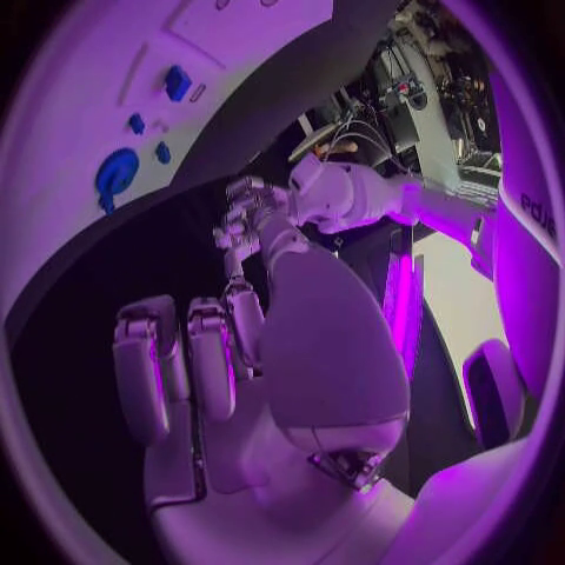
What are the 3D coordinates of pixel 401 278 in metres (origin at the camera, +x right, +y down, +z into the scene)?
(0.427, -0.011, 0.449)

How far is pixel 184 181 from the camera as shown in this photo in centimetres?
32.5

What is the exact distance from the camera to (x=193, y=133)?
0.646ft

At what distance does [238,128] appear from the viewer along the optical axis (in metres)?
0.292

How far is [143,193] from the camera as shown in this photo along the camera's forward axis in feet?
0.684

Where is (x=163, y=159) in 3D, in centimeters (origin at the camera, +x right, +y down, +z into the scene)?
(-16.2, -13.9, 16.5)

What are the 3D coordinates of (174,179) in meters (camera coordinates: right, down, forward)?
(-0.224, -0.180, 0.277)

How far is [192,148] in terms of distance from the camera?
233 millimetres

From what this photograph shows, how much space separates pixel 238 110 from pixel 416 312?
62.7 centimetres

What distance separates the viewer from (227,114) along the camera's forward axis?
0.218m

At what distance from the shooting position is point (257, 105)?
0.248m

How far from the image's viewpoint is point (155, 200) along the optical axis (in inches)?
11.01

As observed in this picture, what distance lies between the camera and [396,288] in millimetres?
449
